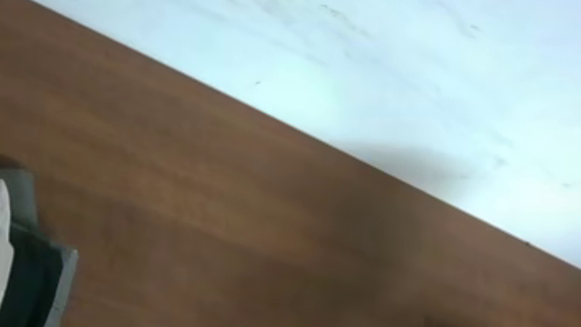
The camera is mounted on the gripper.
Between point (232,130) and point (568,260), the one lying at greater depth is point (568,260).
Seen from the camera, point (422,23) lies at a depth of 44.4 cm.
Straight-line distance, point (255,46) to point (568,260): 57.0 cm.
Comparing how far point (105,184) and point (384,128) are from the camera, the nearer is point (105,184).
